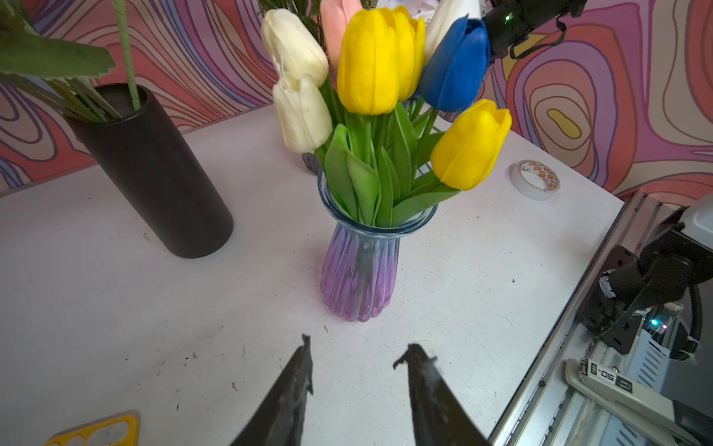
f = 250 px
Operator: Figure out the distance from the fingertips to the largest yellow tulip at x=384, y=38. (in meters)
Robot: Around 0.130 m.
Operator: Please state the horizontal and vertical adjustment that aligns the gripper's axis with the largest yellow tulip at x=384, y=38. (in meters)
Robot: Right: 0.012 m / up: 0.106 m.
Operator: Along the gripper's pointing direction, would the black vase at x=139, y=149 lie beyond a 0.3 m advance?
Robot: No.
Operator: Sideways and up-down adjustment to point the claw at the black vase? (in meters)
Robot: Left: 0.214 m / up: 0.035 m.
